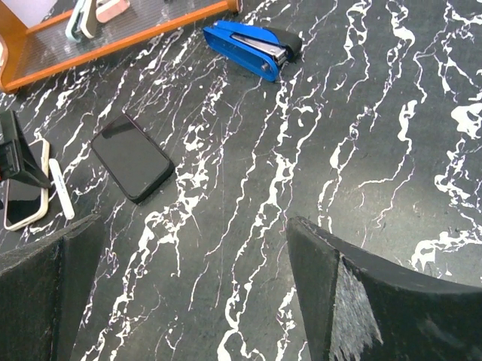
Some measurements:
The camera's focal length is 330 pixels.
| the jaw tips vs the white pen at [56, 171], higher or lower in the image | Lower |
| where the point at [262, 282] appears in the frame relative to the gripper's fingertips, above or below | Below |
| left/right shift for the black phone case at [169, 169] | Left 4.3 centimetres |
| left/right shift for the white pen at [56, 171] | Left 22.9 centimetres |
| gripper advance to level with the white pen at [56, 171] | 26.1 centimetres |
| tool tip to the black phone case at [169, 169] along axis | 20.2 centimetres |
